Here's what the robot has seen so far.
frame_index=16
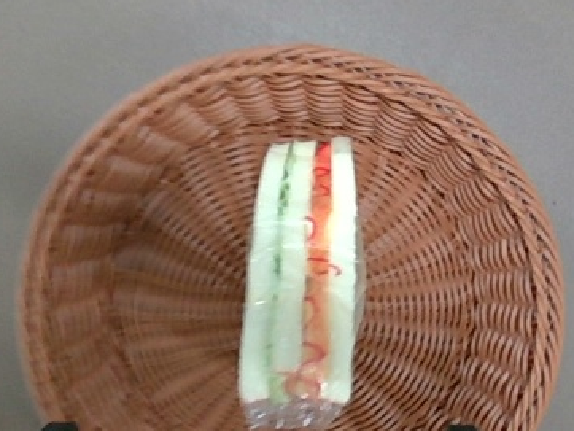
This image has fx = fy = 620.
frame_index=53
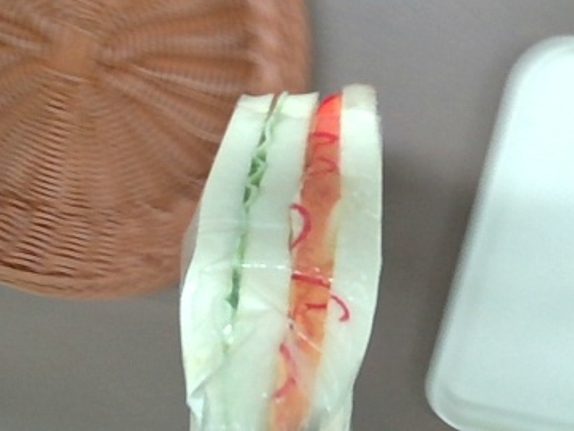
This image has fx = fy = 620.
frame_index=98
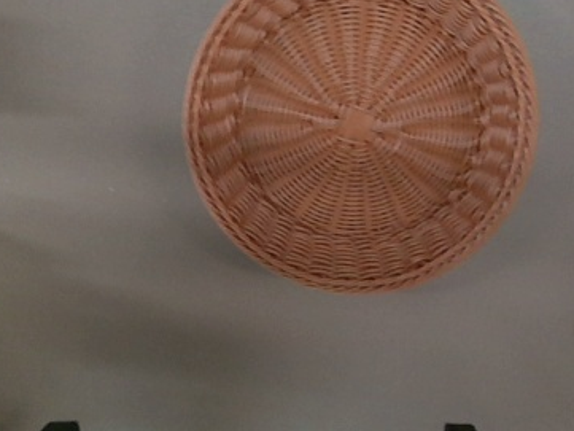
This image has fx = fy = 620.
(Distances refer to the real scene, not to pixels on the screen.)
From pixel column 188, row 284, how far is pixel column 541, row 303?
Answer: 35.4 cm
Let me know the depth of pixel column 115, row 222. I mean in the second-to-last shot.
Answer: 41.4 cm
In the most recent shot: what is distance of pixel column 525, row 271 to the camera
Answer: 59.0 cm
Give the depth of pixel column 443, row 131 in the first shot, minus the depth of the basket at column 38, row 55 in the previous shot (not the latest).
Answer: -8.3 cm
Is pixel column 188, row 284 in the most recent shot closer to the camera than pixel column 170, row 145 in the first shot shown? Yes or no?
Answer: No
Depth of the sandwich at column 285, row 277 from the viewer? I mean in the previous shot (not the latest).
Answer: 13.7 cm
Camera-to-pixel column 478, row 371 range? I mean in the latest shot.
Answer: 62.5 cm
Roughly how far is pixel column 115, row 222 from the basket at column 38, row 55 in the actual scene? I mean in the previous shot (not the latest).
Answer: 11.5 cm
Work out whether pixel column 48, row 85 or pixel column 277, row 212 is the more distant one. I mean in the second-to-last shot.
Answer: Pixel column 48, row 85
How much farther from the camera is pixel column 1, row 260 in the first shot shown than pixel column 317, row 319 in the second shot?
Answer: 25.0 cm
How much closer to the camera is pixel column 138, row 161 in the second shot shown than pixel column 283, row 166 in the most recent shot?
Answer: 16.9 cm
